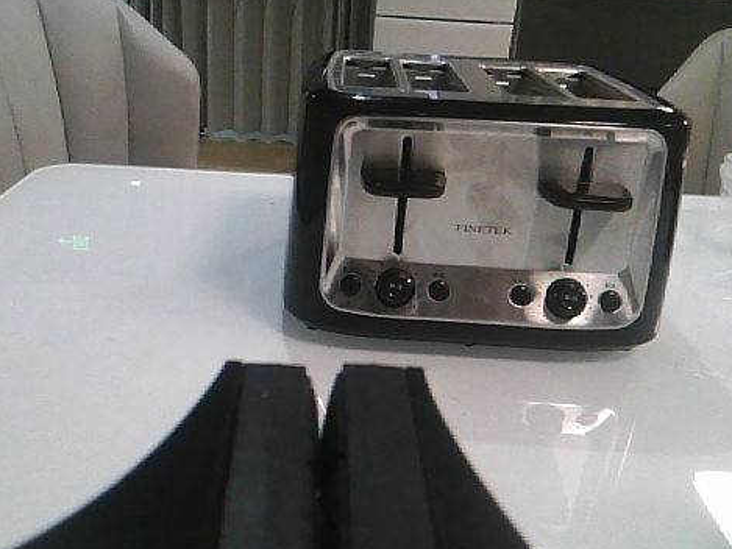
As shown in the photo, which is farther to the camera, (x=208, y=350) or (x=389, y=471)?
(x=208, y=350)

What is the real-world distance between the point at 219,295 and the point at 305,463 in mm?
524

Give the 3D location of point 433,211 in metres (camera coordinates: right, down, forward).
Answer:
(0.044, -0.042, 0.506)

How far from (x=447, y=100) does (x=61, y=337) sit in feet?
1.001

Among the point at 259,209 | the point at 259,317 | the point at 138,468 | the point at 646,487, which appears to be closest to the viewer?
the point at 138,468

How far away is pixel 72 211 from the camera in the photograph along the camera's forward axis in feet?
2.472

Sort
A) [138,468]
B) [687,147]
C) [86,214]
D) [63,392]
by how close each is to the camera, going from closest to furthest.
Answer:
[138,468]
[63,392]
[687,147]
[86,214]

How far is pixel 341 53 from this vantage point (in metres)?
0.661

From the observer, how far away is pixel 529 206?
506mm

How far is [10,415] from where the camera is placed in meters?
0.434

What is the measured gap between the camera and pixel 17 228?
0.699 metres

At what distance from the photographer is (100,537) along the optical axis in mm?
70

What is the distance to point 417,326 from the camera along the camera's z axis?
1.726ft

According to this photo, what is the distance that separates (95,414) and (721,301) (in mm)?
508

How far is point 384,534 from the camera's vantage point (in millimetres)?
78

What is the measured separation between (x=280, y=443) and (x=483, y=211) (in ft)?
1.401

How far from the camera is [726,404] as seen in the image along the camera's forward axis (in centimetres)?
51.1

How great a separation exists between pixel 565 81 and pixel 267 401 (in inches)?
22.27

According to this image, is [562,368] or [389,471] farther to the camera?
[562,368]

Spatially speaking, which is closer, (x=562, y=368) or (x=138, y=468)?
(x=138, y=468)

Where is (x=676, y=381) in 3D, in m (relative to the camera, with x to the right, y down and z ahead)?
(0.208, 0.071, 0.534)

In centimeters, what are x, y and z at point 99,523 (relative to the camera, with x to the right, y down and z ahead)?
(-2.5, 2.3, 7.2)
